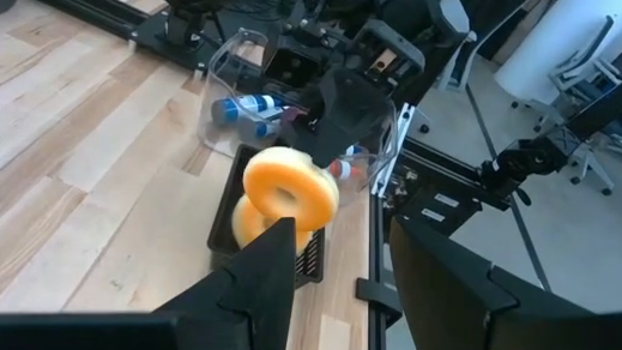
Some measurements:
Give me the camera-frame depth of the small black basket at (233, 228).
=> 15.1 in
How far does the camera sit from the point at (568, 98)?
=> 156.7 in
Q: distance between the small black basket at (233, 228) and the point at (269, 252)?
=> 12.2 in
